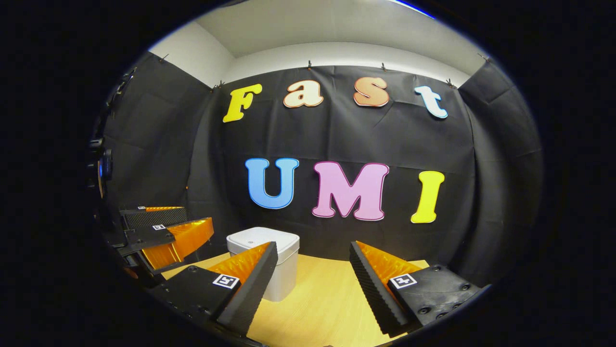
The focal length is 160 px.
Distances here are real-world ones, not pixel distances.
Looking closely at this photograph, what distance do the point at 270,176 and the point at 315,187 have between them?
0.827 ft

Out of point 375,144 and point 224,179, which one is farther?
point 224,179

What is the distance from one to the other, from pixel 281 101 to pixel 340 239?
94.3cm

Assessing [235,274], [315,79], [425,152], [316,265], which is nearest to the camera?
[235,274]

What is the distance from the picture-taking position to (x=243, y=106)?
2.713ft

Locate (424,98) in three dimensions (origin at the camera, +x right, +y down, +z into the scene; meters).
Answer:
(0.657, -0.517, 0.578)

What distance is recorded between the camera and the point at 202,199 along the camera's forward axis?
29.30 inches

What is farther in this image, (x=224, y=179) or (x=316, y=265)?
(x=224, y=179)

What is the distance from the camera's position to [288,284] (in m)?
0.426

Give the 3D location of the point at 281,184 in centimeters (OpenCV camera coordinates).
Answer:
(-14.4, 3.9, 78.1)

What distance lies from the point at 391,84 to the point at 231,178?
1.169m

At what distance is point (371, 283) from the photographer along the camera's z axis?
7.0 centimetres

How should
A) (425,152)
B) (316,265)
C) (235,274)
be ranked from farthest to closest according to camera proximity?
(316,265) → (425,152) → (235,274)

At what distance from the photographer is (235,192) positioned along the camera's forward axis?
2.819 ft

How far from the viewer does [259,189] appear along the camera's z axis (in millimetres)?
812

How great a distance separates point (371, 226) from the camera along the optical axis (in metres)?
0.672

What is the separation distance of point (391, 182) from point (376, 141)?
227mm

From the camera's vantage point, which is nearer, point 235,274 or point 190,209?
point 235,274

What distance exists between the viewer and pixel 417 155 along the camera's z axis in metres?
0.604

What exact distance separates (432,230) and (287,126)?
102.3cm

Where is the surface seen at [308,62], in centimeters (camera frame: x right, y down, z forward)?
(-1.0, -96.5, 82.9)

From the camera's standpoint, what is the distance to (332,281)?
54.2 cm

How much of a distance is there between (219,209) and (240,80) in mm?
1056
